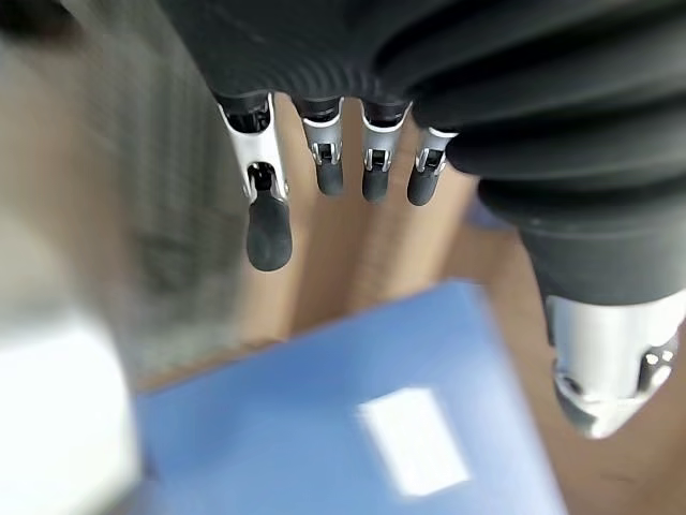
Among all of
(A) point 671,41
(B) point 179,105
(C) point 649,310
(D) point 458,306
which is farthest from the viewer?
(B) point 179,105

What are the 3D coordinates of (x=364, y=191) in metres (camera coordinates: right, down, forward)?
(0.007, -0.047, 0.185)

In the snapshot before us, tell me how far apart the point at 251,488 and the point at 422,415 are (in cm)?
15.8

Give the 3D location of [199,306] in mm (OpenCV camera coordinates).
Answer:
(-372, 75, 821)

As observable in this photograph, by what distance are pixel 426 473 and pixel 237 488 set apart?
15.9 cm

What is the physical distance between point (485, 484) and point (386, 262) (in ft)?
0.997

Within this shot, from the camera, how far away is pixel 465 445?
0.267 metres

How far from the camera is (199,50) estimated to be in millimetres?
71

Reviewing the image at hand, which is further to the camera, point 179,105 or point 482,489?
point 179,105

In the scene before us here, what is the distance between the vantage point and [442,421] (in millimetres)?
268

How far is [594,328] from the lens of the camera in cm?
6.8

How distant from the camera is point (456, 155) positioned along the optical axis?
2.54 inches

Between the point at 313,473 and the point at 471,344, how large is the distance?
17.0 cm

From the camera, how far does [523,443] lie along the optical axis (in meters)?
0.261

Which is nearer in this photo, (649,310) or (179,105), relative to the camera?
(649,310)

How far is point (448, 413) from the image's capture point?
0.268 metres

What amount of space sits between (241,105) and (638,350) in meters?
0.111

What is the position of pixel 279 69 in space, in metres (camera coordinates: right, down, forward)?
(-0.015, -0.044, 0.072)

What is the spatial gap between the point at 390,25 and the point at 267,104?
0.061 m

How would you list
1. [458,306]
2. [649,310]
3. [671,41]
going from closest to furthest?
[671,41]
[649,310]
[458,306]

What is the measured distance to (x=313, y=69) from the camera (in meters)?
0.069

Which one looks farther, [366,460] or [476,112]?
[366,460]

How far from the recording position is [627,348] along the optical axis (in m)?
0.069
